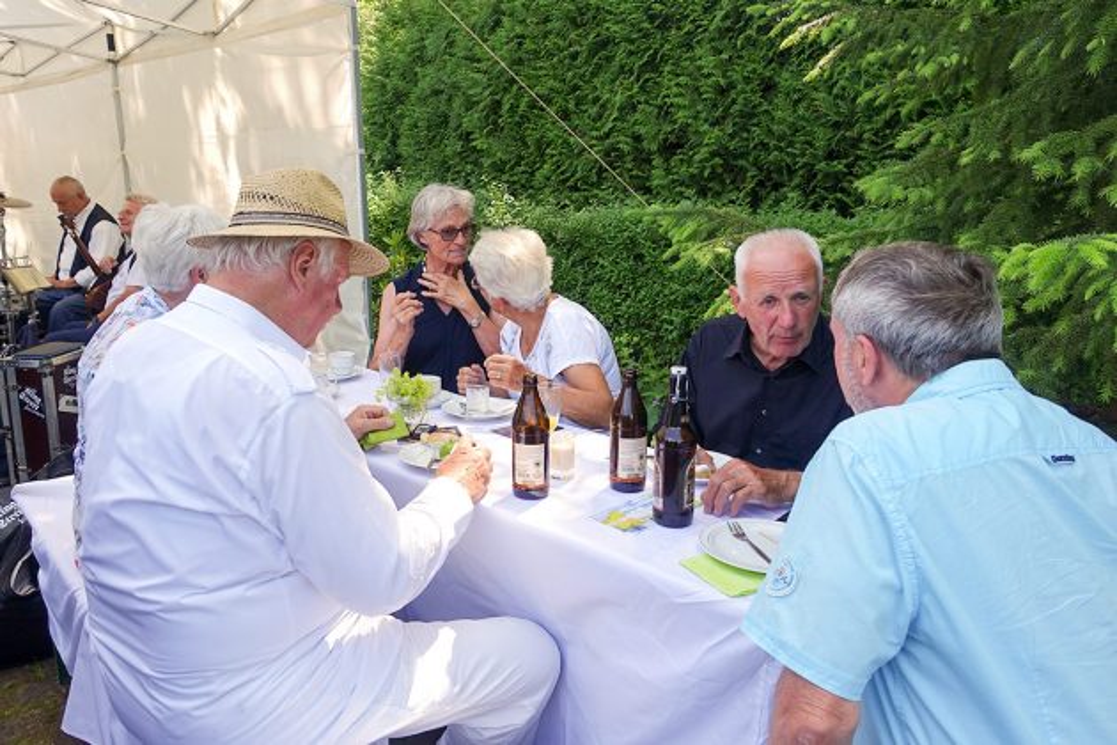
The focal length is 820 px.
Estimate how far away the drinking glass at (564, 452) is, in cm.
215.2
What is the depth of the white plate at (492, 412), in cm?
285.2
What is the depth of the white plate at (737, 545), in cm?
172.6
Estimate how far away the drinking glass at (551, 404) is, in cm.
225.8
